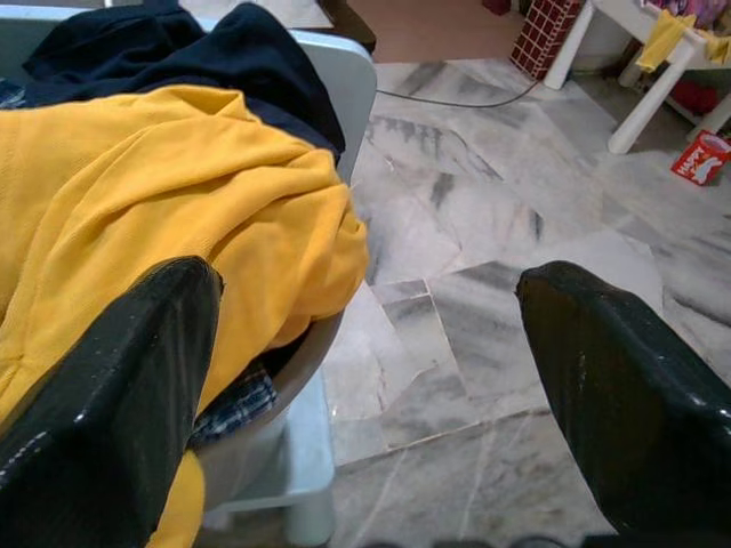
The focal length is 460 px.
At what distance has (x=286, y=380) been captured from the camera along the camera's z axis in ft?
0.908

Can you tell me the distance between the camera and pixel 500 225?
1.287m

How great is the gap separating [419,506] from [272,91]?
721mm

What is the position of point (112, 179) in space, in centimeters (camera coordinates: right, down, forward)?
(-11.7, -4.3, 21.5)

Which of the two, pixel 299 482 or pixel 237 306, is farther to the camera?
pixel 299 482

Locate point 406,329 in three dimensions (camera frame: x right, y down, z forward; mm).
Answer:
(94, 129, 1027)

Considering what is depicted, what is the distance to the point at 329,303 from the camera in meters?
0.279

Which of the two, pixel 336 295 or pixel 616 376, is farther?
pixel 336 295

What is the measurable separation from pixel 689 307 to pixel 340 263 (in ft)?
4.219

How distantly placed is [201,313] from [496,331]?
1041 mm

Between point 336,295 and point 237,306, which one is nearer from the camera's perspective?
point 237,306

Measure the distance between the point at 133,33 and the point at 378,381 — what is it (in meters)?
0.734

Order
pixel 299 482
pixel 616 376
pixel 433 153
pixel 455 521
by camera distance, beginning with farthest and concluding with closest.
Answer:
pixel 433 153 → pixel 455 521 → pixel 299 482 → pixel 616 376

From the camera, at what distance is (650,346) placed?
0.065 metres

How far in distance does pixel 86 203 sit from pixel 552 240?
126.0 cm

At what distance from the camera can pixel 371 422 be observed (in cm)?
88.6

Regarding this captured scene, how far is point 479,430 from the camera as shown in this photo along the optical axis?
0.912 metres

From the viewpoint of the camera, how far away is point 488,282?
1154mm

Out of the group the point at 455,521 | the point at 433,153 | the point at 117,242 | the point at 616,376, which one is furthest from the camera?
the point at 433,153

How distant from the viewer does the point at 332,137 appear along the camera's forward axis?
47.1cm

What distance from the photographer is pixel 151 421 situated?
6.9cm

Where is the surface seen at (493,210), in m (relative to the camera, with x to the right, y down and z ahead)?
(0.372, -0.173, 1.323)
